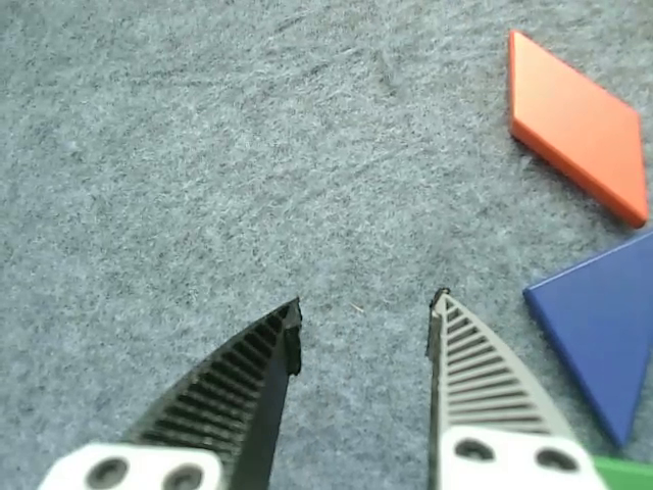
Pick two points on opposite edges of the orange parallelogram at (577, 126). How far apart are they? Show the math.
Physical span ≈ 2.7 cm
Endpoints: (549, 164), (605, 90)
Span in the image = sqrt((605 - 549)^2 + (164 - 90)^2) = 93 px
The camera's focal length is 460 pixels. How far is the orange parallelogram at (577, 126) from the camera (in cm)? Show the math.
Distance from the camera = focal length * physical span / span in the image = 460 * 2.7 / 93 = 13.4 cm
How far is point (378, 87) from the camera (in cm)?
17.1
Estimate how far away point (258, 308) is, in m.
0.162
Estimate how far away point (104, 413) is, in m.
0.168
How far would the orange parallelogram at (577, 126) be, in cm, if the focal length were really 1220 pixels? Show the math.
Distance from the camera = focal length * physical span / span in the image = 1220 * 2.7 / 93 = 35.4 cm
